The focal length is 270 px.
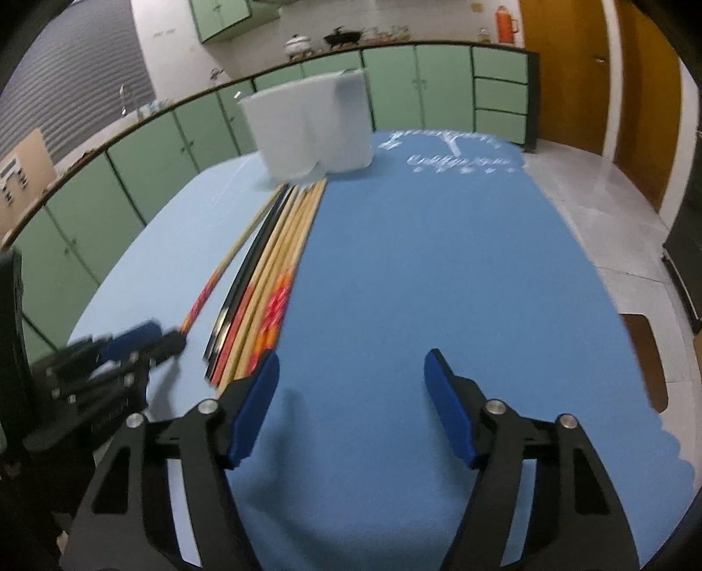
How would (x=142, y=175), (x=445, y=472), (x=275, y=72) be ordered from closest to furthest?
1. (x=445, y=472)
2. (x=142, y=175)
3. (x=275, y=72)

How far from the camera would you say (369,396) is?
0.126m

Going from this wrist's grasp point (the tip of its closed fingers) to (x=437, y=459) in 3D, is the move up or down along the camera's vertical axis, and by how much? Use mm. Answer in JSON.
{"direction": "down", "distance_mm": 41}

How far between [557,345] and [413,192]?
0.189 meters

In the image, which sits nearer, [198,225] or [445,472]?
[445,472]

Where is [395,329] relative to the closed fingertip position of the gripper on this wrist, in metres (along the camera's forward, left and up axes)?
(0.021, -0.023, 0.012)

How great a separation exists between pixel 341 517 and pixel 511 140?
2.070m

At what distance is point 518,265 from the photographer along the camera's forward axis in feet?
0.540

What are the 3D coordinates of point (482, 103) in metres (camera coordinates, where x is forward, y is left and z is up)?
(1.318, -0.863, 1.209)

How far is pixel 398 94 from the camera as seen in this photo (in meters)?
1.476

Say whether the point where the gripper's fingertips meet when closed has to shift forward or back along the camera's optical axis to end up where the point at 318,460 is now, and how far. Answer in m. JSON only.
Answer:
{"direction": "back", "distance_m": 0.022}

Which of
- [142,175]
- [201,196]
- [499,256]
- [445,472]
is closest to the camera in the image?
[445,472]

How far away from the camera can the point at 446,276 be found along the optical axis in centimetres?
17.0

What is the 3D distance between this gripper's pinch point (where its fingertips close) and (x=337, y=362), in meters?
0.017

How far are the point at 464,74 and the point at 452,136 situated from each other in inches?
60.06

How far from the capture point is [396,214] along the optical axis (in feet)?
0.741

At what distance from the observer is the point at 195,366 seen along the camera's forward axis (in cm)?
15.4

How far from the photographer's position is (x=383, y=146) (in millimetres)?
349

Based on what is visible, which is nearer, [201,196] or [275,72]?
[201,196]

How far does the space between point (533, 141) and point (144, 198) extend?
2.485 metres

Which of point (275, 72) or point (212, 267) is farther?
point (275, 72)

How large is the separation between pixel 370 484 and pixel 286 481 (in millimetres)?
40

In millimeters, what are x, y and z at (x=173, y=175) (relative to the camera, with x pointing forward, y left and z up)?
(1235, 1057, 659)

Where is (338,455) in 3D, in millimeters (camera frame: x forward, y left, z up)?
(108, 6, -78)

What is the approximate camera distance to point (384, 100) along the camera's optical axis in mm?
1542

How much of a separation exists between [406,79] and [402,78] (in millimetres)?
24

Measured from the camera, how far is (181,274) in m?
0.229
